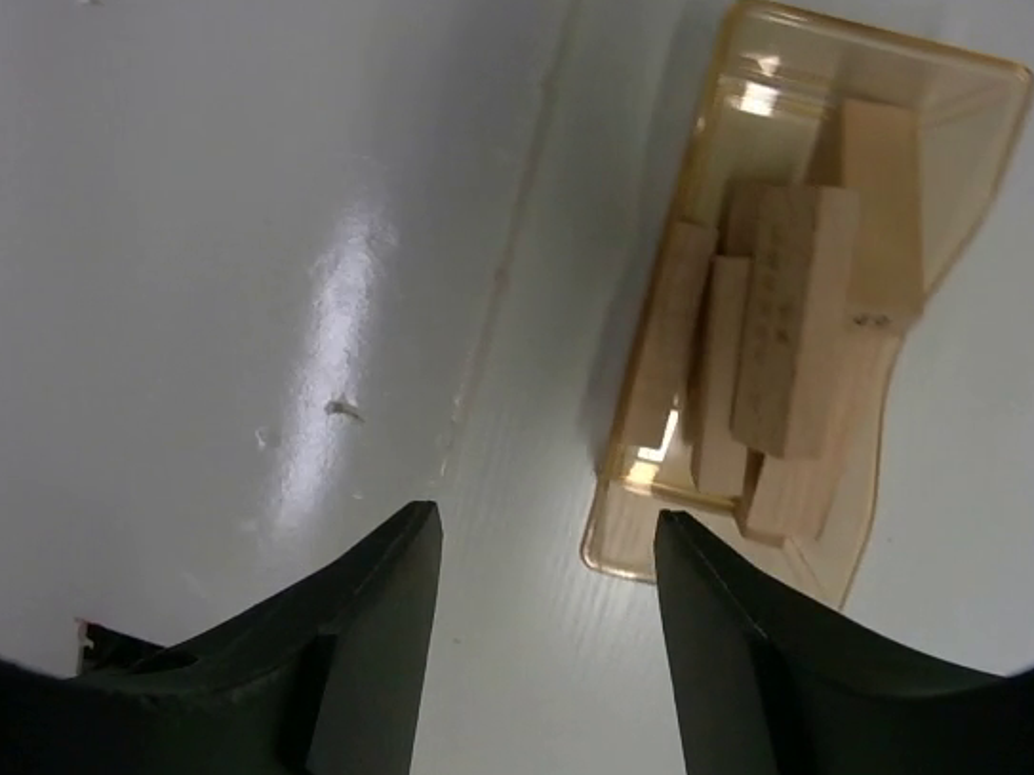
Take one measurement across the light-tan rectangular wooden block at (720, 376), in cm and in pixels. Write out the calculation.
Actual span ≈ 7.5 cm
Endpoints: (719, 496), (721, 258)
Span in pixels = √((721 − 719)² + (496 − 258)²) = 238 px
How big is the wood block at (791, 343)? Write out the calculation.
Actual span ≈ 7.2 cm
Endpoints: (776, 456), (813, 188)
Span in pixels = √((813 − 776)² + (456 − 188)²) = 271 px
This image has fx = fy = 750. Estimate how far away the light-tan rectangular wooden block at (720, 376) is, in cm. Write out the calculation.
Depth = focal length × actual span / span in pixels = 750 × 7.5 / 238 = 23.6 cm
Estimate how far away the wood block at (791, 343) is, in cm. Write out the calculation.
Depth = focal length × actual span / span in pixels = 750 × 7.2 / 271 = 19.9 cm
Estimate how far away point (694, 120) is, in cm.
24.1
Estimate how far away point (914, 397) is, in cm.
26.0
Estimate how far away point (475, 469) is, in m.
0.276
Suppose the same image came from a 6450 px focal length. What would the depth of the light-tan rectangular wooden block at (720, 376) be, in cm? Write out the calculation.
Depth = focal length × actual span / span in pixels = 6450 × 7.5 / 238 = 203.3 cm
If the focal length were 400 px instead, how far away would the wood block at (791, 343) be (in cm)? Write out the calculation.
Depth = focal length × actual span / span in pixels = 400 × 7.2 / 271 = 10.6 cm
